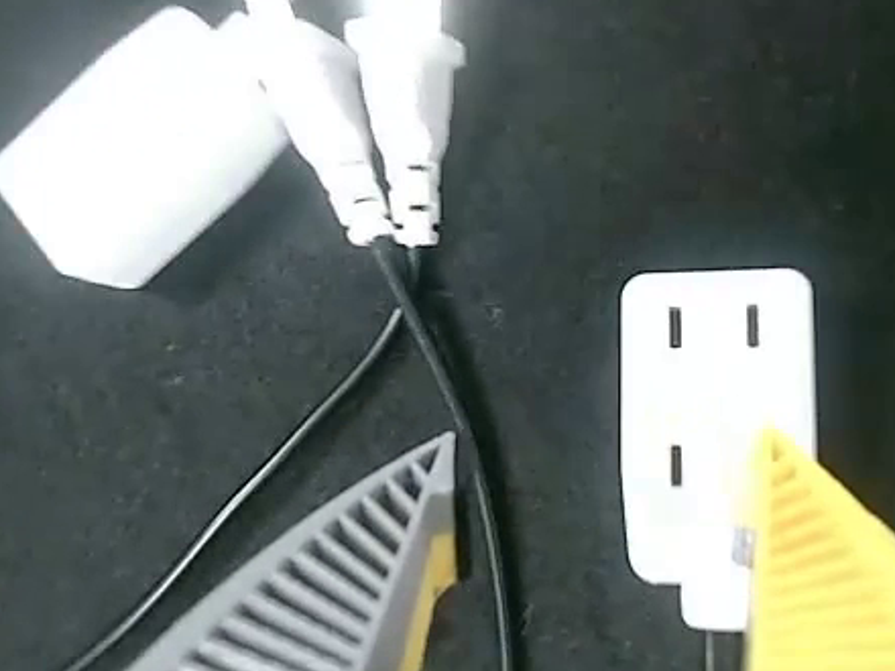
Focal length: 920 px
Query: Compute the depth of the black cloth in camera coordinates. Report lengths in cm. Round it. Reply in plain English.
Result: 16 cm from the camera.
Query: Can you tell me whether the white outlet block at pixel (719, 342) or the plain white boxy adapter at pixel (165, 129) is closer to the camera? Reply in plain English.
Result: the white outlet block
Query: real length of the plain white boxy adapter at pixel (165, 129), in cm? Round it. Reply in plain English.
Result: Maybe 5 cm.
